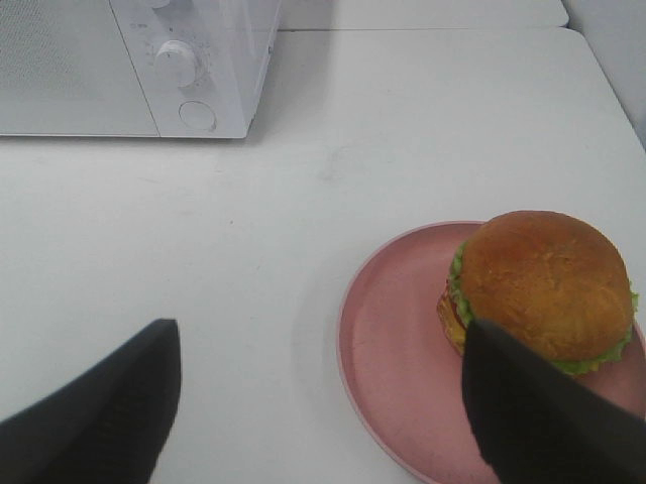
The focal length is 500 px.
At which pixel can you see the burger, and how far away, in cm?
(543, 287), 30.2 cm

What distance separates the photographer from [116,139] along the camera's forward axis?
21.96 inches

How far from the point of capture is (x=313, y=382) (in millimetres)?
359

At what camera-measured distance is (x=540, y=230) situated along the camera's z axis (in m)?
0.322

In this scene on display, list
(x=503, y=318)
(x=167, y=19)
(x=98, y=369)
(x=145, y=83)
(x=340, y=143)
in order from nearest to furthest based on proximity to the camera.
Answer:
(x=98, y=369) < (x=503, y=318) < (x=167, y=19) < (x=145, y=83) < (x=340, y=143)

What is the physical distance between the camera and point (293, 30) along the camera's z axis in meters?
0.701

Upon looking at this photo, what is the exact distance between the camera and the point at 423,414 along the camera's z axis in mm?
340

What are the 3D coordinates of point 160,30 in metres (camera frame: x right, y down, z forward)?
(-0.139, -0.166, 0.437)

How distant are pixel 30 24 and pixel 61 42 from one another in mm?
27

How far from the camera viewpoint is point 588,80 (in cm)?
59.5

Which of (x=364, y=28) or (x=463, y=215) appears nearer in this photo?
(x=463, y=215)

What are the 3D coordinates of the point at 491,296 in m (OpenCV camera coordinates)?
(0.105, 0.046, 0.316)

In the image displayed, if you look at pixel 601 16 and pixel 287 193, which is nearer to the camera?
pixel 287 193

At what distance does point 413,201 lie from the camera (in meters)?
0.476

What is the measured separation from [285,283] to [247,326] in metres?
0.047

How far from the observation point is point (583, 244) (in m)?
0.312

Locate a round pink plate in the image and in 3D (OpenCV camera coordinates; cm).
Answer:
(389, 344), at (4.9, 9.0, 37.5)

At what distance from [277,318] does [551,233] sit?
0.208 meters

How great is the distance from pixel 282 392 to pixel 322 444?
0.045 metres
